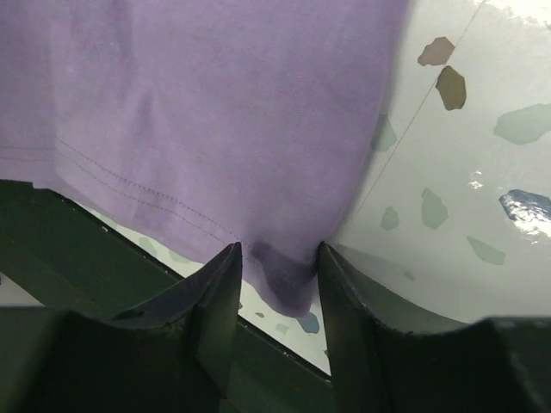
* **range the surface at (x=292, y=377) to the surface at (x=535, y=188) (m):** 0.15
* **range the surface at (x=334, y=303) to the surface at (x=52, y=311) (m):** 0.08
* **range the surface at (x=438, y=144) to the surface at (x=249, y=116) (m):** 0.07
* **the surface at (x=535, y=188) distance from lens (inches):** 4
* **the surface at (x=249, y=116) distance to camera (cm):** 14
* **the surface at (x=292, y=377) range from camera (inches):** 7
